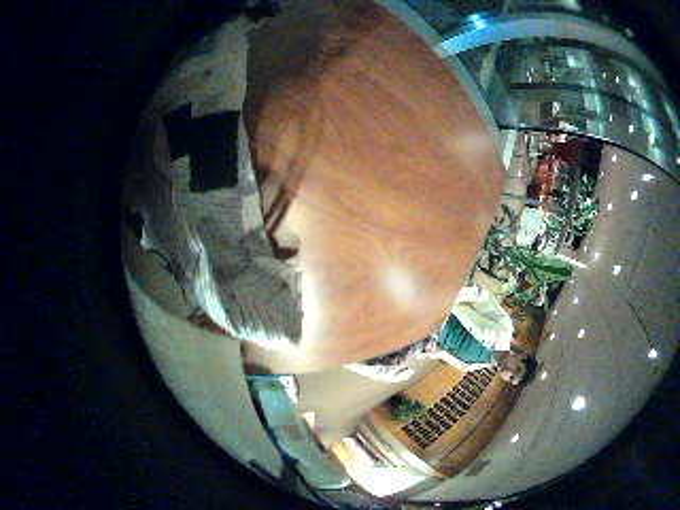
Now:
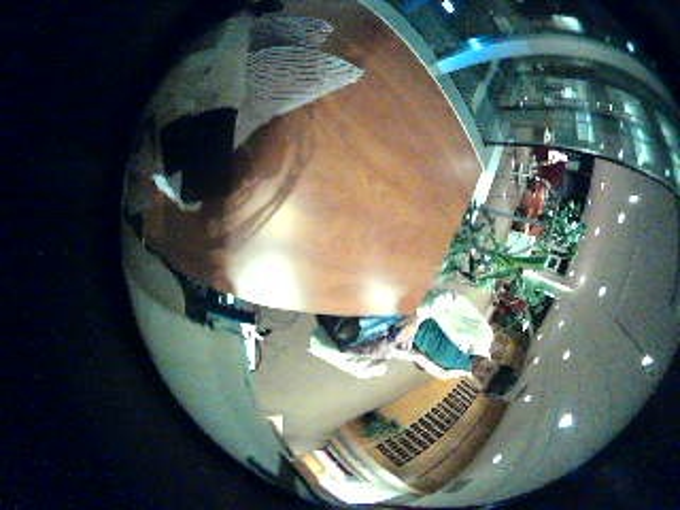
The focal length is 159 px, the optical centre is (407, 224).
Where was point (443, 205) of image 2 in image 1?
[468, 230]
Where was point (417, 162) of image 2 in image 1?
[440, 197]
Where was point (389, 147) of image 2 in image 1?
[404, 192]
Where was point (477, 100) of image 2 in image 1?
[486, 78]
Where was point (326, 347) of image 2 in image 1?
[356, 363]
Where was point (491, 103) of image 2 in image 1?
[501, 80]
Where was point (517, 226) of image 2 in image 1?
[530, 204]
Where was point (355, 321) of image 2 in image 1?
hidden
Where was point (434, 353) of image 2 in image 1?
[457, 349]
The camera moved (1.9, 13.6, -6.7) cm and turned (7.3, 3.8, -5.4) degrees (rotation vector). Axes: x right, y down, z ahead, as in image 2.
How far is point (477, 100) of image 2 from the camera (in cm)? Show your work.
In image 1: (486, 78)
Lens distortion: too large to triangulate
Depth ≈ 89.9 cm
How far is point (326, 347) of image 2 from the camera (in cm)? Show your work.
In image 1: (356, 363)
Lens distortion: too large to triangulate
Depth ≈ 49.6 cm
